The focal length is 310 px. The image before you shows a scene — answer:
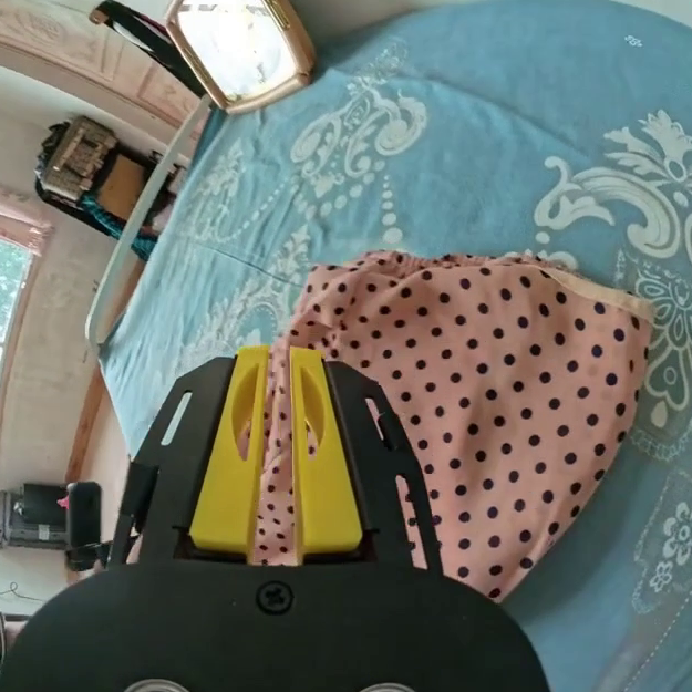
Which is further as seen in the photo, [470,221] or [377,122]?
[377,122]

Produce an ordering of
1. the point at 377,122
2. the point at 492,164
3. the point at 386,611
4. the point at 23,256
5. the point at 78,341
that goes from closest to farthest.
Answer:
1. the point at 386,611
2. the point at 492,164
3. the point at 377,122
4. the point at 23,256
5. the point at 78,341

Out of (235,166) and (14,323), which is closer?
(235,166)

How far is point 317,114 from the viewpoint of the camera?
55.3 cm

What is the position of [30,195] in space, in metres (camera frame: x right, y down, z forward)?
(-2.974, -1.585, 1.764)

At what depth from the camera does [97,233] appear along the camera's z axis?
2.53m

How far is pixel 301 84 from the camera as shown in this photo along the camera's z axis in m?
0.62

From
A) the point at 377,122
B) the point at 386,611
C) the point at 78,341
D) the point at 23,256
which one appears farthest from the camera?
the point at 78,341

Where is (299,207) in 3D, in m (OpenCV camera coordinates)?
(-0.071, -0.236, 0.496)

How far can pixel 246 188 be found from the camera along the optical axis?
639 mm

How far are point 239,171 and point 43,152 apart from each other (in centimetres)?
234.0

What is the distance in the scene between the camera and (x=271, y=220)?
532 mm

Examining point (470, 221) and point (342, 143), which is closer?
point (470, 221)

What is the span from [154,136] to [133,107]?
279 millimetres

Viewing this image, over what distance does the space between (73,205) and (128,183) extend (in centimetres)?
53.3

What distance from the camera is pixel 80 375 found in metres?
2.88

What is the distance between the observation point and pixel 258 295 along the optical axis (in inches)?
19.30

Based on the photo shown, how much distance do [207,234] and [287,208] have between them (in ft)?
0.98

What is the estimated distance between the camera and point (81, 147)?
58.35 inches

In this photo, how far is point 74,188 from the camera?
1591 millimetres

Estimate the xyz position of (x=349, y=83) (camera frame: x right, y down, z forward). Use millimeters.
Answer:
(37, -538, 517)

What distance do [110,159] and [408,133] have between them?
2708 mm

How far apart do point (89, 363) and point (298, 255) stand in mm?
3934
